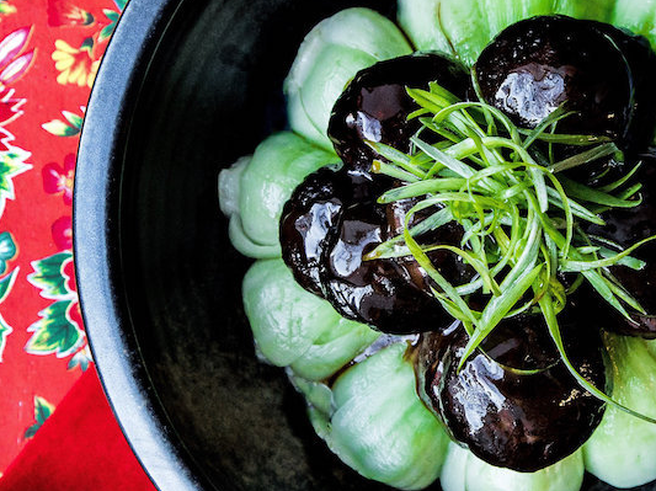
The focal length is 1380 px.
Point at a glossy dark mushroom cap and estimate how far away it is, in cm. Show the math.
Position in the image: (513, 390)
Edges: (421, 377), (603, 404)
Size in the image = sqrt((603 - 421)**2 + (404 - 377)**2) = 184 px
Actual size ~ 4.4 cm
Depth = focal length * actual size / size in the image = 1380 * 4.4 / 184 = 33.0 cm
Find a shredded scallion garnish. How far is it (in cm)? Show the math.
Position in the image: (505, 212)
Edges: (373, 145), (640, 310)
Size in the image = sqrt((640 - 373)**2 + (310 - 145)**2) = 314 px
Actual size ~ 7.1 cm
Depth = focal length * actual size / size in the image = 1380 * 7.1 / 314 = 31.2 cm
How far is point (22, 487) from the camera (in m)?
0.43
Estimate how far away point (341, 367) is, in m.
0.38
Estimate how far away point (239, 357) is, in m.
0.39
